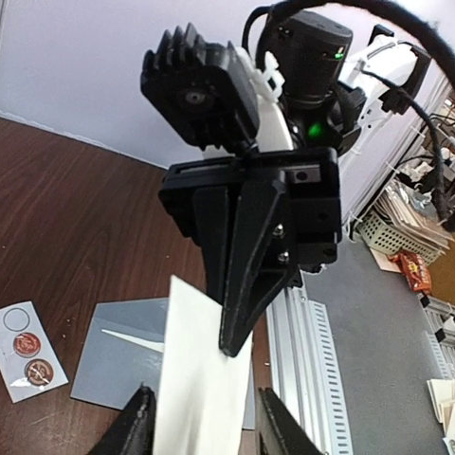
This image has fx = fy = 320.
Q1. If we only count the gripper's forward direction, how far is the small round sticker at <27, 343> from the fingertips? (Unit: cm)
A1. 16.9

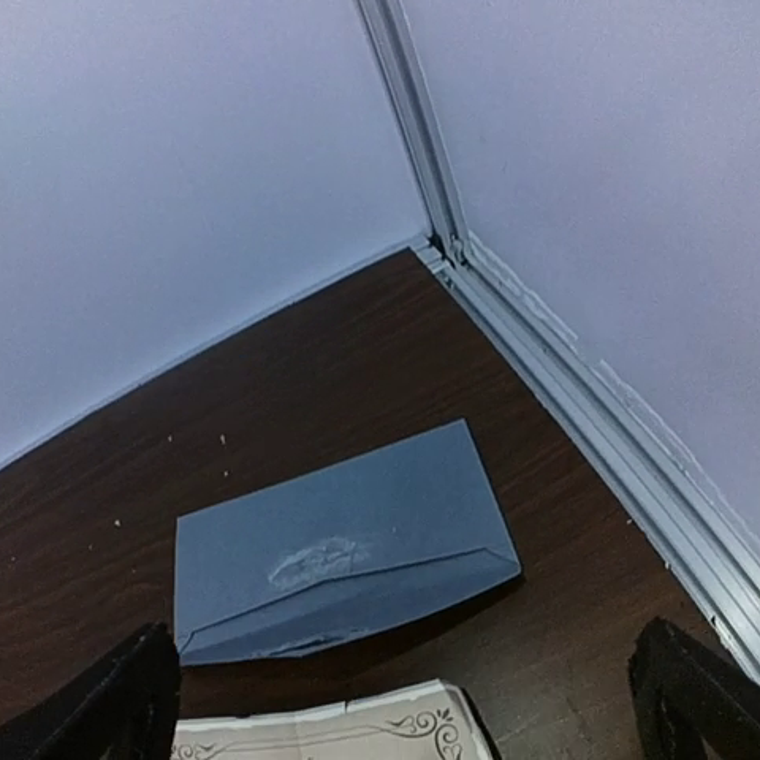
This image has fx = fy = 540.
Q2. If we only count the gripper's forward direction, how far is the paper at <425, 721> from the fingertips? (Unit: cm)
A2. 6.8

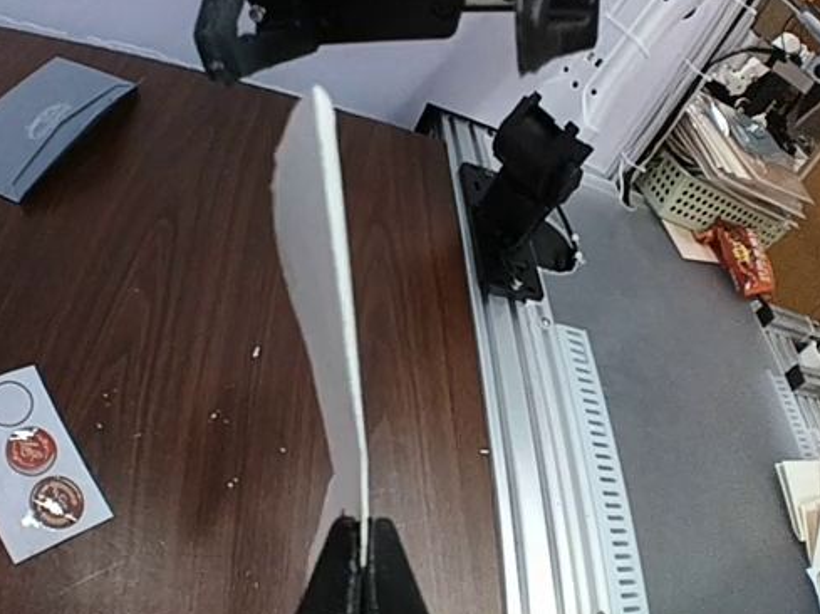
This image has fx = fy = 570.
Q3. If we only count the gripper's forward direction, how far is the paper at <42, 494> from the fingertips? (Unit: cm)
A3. 12.5

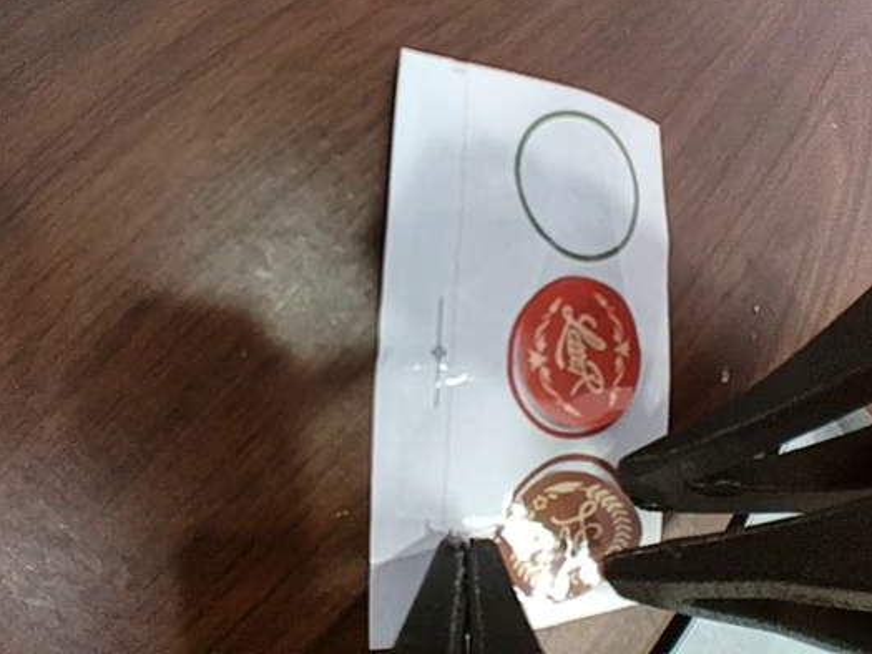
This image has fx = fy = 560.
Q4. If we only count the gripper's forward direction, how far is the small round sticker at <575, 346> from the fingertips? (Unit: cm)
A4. 3.3

